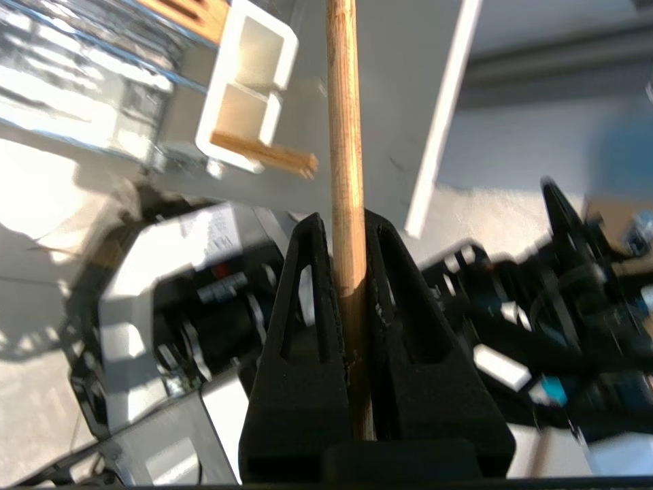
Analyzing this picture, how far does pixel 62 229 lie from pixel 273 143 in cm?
61.6

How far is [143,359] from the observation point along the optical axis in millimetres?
758

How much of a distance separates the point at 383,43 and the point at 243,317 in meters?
0.657

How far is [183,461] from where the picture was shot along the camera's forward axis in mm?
485

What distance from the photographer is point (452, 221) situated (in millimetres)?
1578

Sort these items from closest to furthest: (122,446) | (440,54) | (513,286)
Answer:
(440,54)
(122,446)
(513,286)

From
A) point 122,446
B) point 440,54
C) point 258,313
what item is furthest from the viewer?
point 258,313

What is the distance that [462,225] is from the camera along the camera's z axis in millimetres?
1615

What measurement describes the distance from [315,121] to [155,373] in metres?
0.557

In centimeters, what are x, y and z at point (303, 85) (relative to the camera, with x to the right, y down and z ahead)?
(-2.6, -17.6, 48.7)

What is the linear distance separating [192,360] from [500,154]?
823 millimetres

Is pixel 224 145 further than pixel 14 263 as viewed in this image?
No

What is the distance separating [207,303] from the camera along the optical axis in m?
0.843

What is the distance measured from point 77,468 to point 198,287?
1.312 feet

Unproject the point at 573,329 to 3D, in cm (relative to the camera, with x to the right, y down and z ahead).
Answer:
(33.8, 11.7, 61.6)

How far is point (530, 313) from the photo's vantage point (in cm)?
64.8

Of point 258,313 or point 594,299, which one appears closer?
point 594,299

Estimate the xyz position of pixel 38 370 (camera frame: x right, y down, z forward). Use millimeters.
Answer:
(-599, 260, 882)

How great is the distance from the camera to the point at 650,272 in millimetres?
540

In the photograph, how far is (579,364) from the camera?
0.360 metres

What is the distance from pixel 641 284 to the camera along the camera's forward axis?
54.3cm

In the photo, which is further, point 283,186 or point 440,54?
point 283,186

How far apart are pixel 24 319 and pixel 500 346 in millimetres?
890
